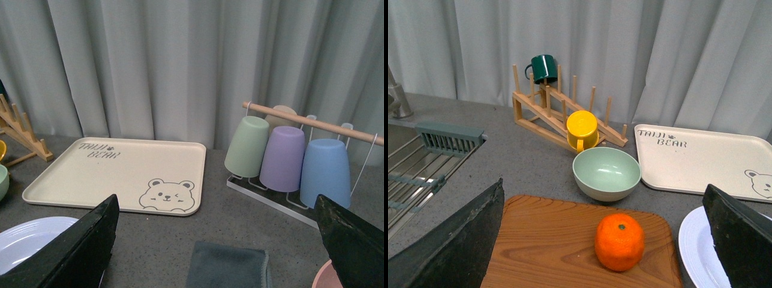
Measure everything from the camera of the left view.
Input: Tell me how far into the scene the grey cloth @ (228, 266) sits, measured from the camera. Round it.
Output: 36 centimetres
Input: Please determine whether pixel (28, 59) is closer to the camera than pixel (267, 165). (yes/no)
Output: no
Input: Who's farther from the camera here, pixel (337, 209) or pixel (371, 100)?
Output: pixel (371, 100)
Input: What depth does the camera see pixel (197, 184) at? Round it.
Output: 55 centimetres
